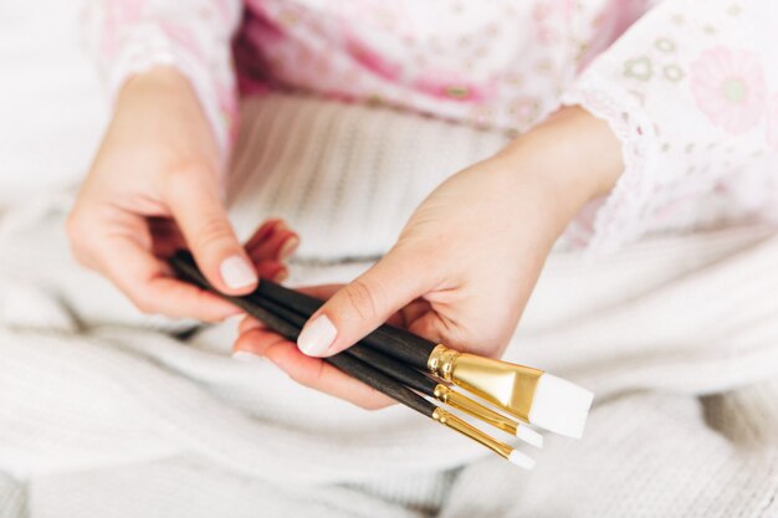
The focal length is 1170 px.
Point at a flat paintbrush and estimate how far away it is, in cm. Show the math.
Location: (471, 370)
Edges: (257, 288), (585, 418)
Size in pixels = √((585 - 257)² + (418 - 288)²) = 353 px
True size ≈ 12.9 cm
Distance = focal length · true size / size in pixels = 1170 · 12.9 / 353 = 42.8 cm
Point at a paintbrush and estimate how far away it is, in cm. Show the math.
Location: (369, 369)
Edges: (170, 260), (533, 461)
Size in pixels = √((533 - 170)² + (461 - 260)²) = 415 px
True size ≈ 16.5 cm
Distance = focal length · true size / size in pixels = 1170 · 16.5 / 415 = 46.5 cm
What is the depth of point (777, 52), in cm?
52.3
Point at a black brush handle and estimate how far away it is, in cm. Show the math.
Location: (292, 334)
Edges: (170, 260), (431, 414)
Size in pixels = √((431 - 170)² + (414 - 260)²) = 303 px
True size ≈ 12.2 cm
Distance = focal length · true size / size in pixels = 1170 · 12.2 / 303 = 47.1 cm
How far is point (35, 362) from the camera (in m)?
0.556
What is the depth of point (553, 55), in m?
0.626
